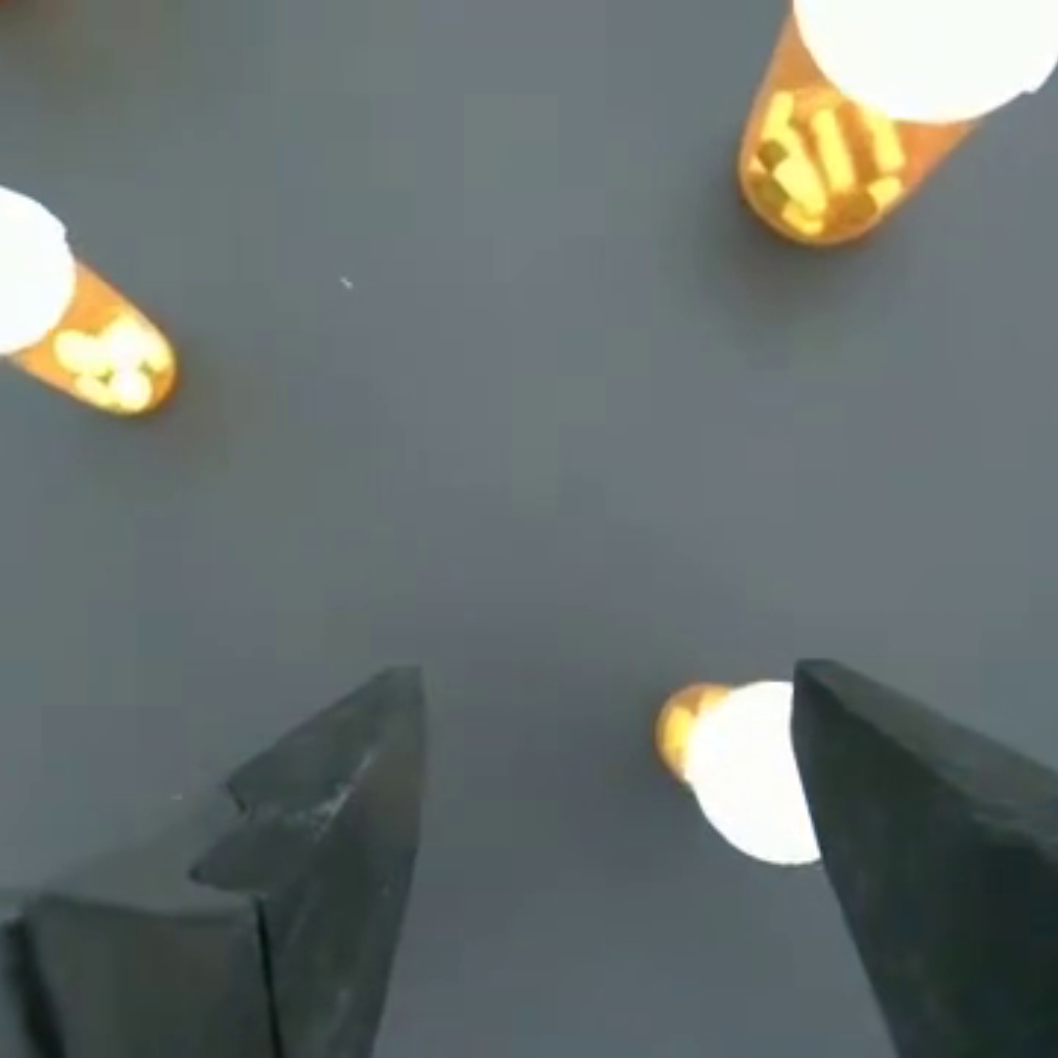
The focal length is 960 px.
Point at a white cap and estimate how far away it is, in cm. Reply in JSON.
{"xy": [933, 60], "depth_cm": 15.1}
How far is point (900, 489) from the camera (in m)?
0.210
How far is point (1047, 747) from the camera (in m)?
0.203
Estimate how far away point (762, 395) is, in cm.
21.3
